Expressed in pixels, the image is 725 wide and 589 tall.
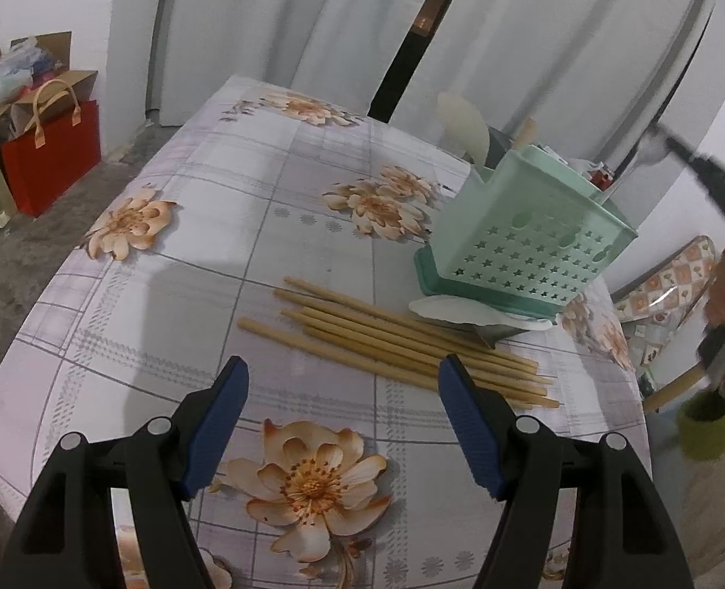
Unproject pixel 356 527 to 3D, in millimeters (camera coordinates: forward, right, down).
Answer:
(152, -1, 131)

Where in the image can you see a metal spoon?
[654,148]

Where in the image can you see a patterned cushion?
(666, 286)

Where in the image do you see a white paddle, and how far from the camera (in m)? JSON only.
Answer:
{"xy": [461, 121], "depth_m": 0.212}

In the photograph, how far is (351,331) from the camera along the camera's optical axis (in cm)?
23.0

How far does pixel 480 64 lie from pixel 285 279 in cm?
114.1

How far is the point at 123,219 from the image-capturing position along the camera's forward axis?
0.21 metres

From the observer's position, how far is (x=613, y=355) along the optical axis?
359mm

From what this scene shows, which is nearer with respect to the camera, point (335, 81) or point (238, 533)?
point (238, 533)

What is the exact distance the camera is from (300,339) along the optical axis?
0.704 feet

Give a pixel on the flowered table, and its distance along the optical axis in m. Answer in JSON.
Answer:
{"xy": [246, 237], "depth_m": 0.251}

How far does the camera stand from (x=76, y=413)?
0.408 ft

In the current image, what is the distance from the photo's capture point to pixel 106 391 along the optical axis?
14.1 centimetres

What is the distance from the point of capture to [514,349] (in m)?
0.29

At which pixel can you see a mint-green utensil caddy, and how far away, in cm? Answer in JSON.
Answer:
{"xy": [531, 237], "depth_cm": 23.9}

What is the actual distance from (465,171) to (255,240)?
0.40m

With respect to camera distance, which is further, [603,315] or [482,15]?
[482,15]

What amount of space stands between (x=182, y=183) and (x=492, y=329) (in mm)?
316

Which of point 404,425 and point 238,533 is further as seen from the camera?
point 404,425

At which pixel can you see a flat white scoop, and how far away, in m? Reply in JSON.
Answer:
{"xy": [456, 310], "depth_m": 0.265}

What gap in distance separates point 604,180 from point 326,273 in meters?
1.38

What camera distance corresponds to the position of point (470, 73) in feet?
3.04

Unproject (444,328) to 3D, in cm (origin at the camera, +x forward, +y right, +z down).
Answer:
(26.8, 6.8, 2.8)
